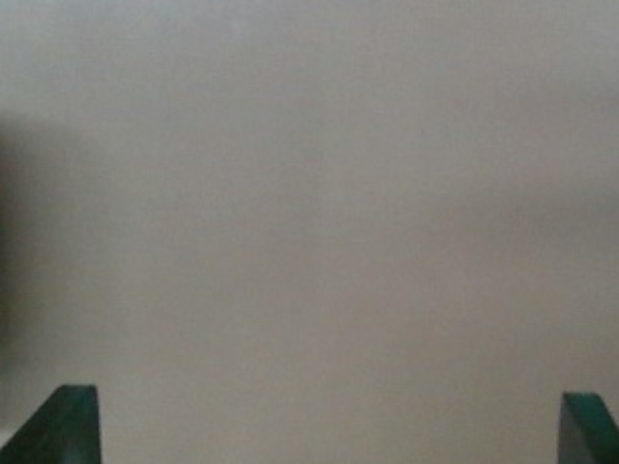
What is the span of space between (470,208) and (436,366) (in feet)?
0.461

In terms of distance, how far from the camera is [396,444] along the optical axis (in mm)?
699

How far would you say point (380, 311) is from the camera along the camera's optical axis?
2.176ft

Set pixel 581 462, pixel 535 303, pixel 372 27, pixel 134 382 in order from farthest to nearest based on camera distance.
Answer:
1. pixel 134 382
2. pixel 535 303
3. pixel 372 27
4. pixel 581 462

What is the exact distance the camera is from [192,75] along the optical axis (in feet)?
2.029

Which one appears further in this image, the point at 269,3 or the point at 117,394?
the point at 117,394

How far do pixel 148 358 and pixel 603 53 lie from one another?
1.488 ft

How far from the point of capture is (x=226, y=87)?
2.030 feet

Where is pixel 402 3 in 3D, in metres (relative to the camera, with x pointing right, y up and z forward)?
(0.072, 0.177, 0.586)

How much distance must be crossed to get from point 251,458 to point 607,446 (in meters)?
0.617

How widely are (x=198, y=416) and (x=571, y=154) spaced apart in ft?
1.271

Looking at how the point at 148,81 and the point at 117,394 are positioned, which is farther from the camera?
the point at 117,394

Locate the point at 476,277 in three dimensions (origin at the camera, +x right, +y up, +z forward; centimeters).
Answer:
(13.9, -3.7, 64.7)

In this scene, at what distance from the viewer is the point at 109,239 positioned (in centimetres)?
66.6

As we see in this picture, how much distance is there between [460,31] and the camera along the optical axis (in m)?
0.589

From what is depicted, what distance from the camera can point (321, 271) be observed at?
657 mm

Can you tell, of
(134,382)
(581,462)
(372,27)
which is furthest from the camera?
(134,382)

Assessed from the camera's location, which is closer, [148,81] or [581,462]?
[581,462]

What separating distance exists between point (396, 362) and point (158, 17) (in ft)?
1.128

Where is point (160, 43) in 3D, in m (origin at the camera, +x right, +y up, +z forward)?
(-0.117, 0.149, 0.613)

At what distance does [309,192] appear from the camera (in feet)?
2.093

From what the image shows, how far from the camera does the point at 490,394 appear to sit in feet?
2.221

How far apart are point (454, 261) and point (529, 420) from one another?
15.9 cm
